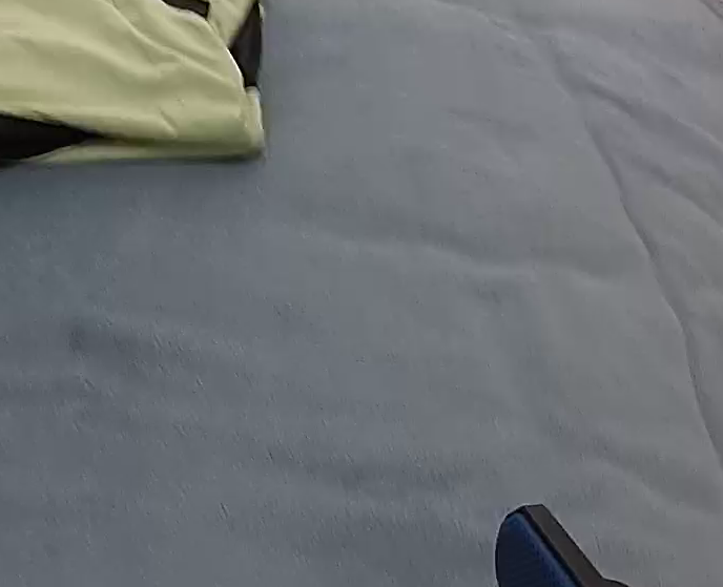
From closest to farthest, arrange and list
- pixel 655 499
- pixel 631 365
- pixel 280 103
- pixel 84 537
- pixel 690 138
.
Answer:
pixel 84 537, pixel 655 499, pixel 631 365, pixel 280 103, pixel 690 138

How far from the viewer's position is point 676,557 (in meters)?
0.279

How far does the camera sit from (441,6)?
600 millimetres

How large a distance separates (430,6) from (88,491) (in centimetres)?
54.0

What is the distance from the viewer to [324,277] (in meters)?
0.345

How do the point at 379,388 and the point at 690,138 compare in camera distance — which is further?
the point at 690,138

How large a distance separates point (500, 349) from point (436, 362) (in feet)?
0.129

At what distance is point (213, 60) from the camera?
1.332 feet

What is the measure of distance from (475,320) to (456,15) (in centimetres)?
38.2

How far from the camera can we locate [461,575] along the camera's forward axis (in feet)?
0.834

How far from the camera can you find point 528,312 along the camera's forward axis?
0.359 m

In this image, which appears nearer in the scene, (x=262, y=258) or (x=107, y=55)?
(x=262, y=258)

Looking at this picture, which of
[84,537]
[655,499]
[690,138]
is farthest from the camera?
[690,138]

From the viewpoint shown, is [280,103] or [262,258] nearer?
[262,258]

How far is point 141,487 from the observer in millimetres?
249

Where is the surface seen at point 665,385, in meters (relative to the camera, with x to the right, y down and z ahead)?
(0.181, 0.050, 0.347)

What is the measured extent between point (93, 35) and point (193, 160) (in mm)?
137

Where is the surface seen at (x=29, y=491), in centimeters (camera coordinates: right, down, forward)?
(-13.6, 8.4, 23.5)

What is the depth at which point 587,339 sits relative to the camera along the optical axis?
0.356 metres

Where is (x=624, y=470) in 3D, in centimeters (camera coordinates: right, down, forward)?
(13.9, 8.7, 30.5)

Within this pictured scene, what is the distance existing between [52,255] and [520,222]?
0.286 m

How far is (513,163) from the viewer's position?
452 millimetres

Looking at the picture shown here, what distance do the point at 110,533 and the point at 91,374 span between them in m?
0.079
